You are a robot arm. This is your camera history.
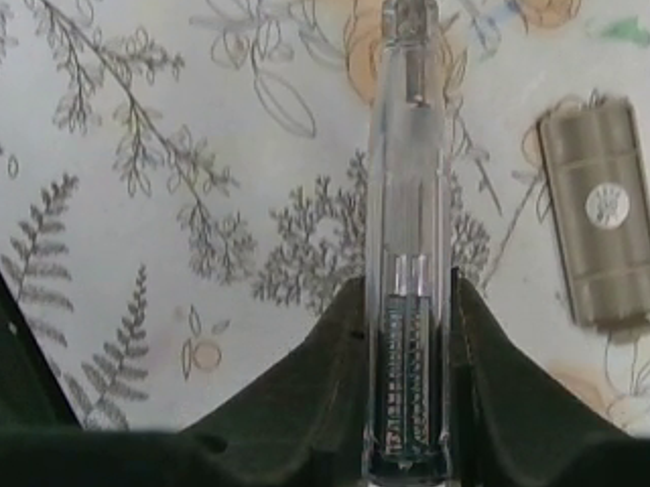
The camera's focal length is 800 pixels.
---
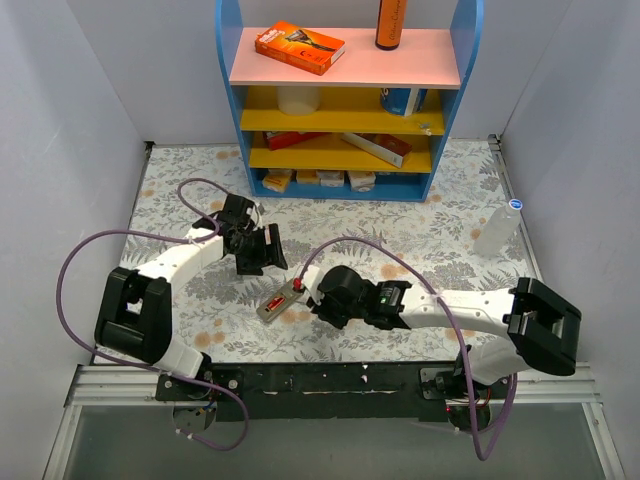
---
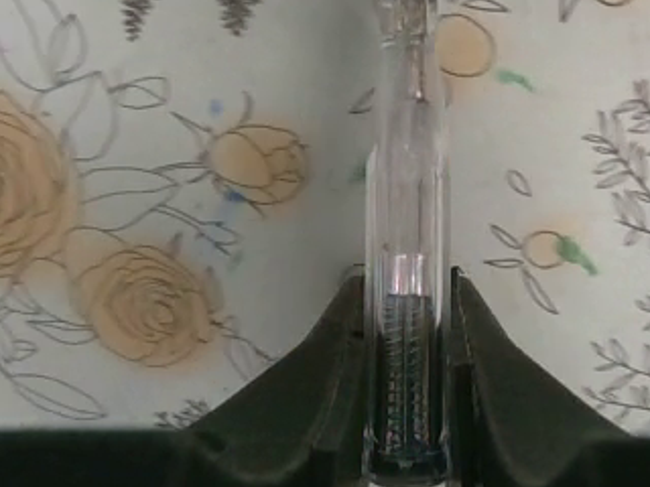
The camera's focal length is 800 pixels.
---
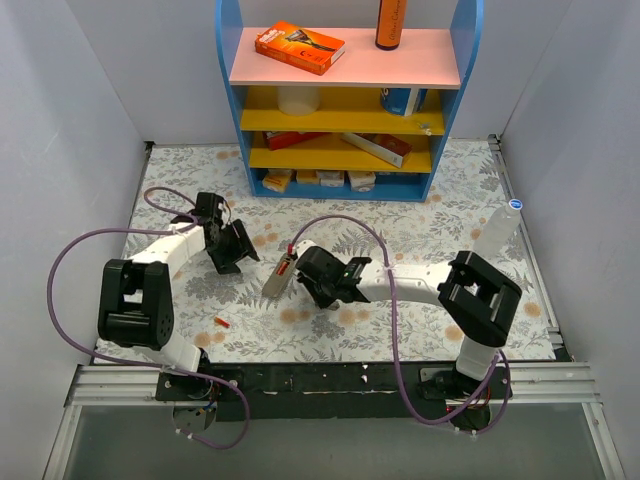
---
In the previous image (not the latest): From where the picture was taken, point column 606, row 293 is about 6.1 in away.
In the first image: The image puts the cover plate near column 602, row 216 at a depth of 7.6 in.
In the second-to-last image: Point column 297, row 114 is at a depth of 5.9 in.
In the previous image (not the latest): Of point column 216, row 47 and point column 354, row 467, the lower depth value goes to point column 354, row 467.
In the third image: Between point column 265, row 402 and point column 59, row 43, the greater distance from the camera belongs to point column 59, row 43.
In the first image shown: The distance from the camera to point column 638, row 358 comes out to 8.0 in.
